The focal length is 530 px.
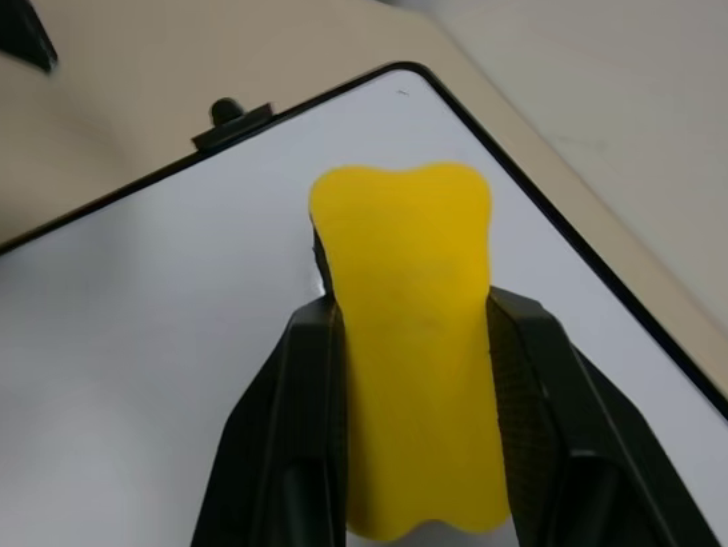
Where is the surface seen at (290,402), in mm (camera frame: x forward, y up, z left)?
(67, -16, 9)

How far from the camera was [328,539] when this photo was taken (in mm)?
66

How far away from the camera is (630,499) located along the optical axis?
0.197 ft

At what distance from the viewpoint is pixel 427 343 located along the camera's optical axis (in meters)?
0.093

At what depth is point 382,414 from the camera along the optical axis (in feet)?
0.296

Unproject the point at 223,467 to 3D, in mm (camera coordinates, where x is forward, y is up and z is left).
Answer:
(64, -23, 17)

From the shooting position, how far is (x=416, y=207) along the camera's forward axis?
10.4 centimetres

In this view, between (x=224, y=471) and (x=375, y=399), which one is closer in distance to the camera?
(x=224, y=471)

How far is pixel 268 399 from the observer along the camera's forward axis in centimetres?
7.1

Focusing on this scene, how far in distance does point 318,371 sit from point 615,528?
41 mm

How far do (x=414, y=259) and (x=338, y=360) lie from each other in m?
0.027

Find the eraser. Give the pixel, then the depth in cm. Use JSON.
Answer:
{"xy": [407, 344], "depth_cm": 9.3}

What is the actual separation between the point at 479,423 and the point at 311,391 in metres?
0.036

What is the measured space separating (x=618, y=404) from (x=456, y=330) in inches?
1.24

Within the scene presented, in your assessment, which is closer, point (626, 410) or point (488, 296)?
point (626, 410)

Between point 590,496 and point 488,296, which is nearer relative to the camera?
point 590,496

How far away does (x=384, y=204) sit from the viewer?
0.342 ft

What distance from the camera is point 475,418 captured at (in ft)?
0.296
